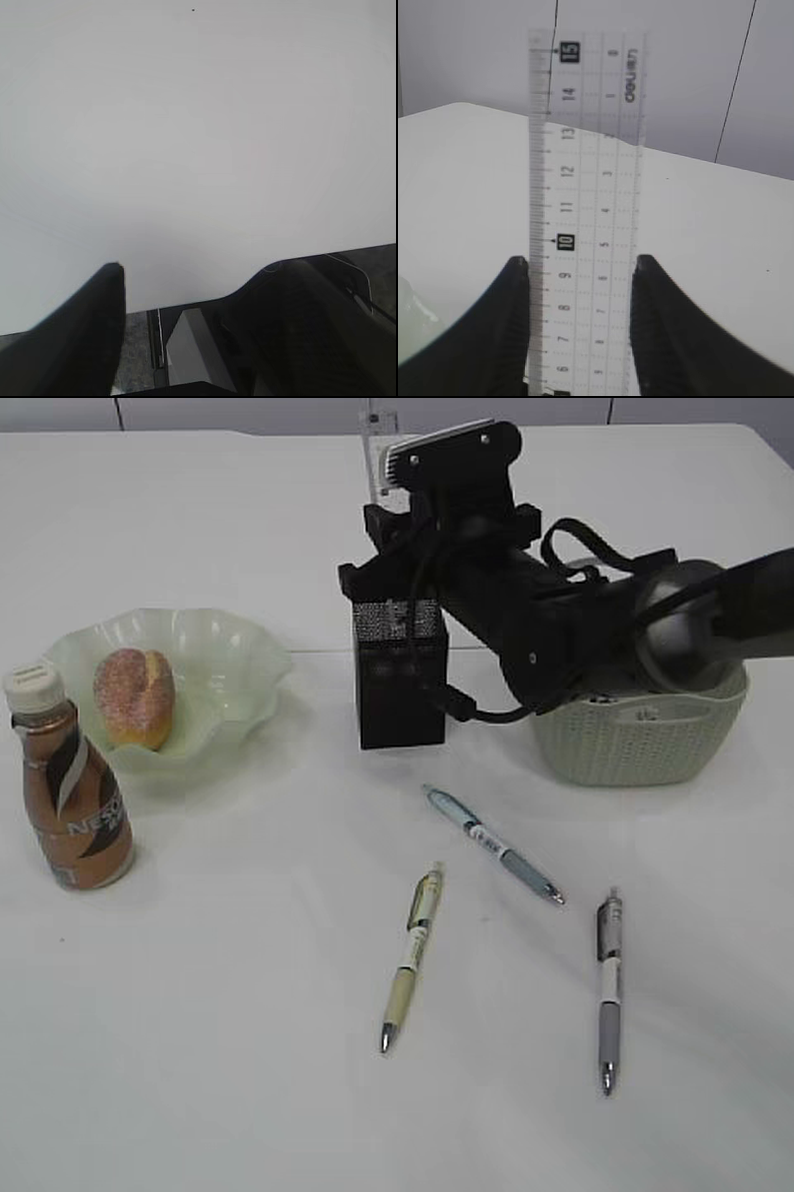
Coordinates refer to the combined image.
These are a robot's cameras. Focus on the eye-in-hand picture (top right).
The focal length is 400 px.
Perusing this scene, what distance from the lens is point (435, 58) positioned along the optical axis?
1039 millimetres

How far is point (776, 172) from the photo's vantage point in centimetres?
84.8

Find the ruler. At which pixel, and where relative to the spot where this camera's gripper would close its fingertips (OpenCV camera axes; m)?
(586, 206), offset (0.003, -0.018, -0.015)

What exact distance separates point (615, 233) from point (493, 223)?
427 mm

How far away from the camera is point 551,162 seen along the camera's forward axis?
4.04 inches

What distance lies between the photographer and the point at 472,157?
69.7 cm

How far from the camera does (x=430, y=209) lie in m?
0.527

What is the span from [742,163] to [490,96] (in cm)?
62.8

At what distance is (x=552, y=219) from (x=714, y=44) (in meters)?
0.787

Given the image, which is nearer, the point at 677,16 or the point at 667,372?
the point at 667,372

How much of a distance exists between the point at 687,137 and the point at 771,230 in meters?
0.354

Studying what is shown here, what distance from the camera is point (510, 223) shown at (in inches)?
20.43

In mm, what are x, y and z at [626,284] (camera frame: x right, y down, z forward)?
(9, 25, 116)

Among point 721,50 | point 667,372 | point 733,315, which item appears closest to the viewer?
point 667,372

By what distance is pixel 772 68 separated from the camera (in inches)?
30.57

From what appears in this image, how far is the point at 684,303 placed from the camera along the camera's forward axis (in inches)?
3.59

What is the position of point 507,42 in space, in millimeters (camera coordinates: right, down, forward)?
(-208, -368, 942)

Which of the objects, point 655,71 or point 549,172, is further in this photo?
point 655,71
